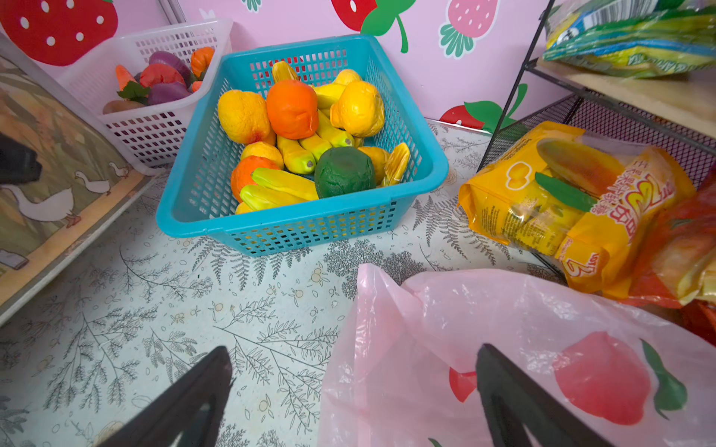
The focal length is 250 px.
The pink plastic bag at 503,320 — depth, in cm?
17.6 centimetres.

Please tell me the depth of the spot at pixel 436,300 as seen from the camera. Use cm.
19.0 centimetres.

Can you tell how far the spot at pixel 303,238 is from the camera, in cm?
28.2 centimetres.

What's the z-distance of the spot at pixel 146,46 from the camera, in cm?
52.8 centimetres.

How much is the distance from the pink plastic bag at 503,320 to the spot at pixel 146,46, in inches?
30.1 inches.

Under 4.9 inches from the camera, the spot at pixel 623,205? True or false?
False.

